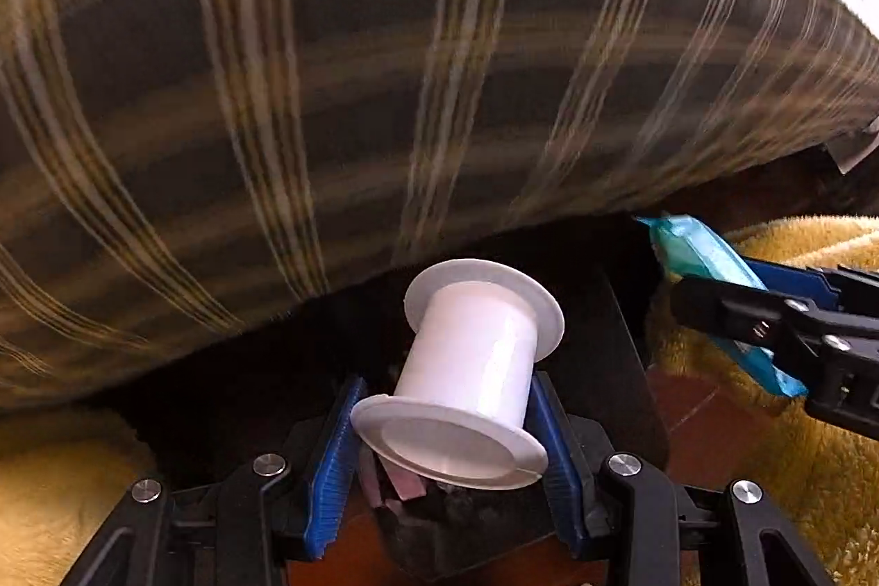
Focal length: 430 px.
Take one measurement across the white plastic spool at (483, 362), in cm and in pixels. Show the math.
Physical size ≈ 5.8 cm
Endpoints: (431, 477), (523, 274)
Size in the image = √((523 - 431)² + (477 - 274)²) = 223 px
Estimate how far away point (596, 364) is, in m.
0.267
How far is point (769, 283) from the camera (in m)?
0.137
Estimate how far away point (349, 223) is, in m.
0.118
